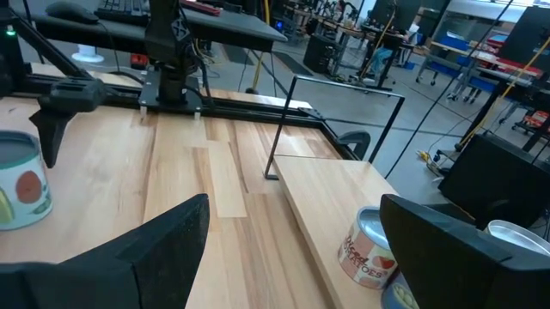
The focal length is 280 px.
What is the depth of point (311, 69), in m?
4.422
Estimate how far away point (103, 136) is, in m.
0.474
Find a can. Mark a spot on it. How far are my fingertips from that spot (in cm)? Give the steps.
Where the fingertips would meet: at (300, 203), depth ~ 10.9 cm
Can: at (26, 197), depth ~ 29.2 cm
Ahead = object depth - fingertip depth = 29.2 - 10.9 = 18.3 cm
Right of the fingertips ~ -27.2 cm
Down from the fingertips ~ 2.6 cm
Total distance = sqrt(ahead**2 + right**2 + down**2) = sqrt(18.3**2 + (-27.2)**2 + 2.6**2) = 32.9 cm
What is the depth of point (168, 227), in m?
0.076
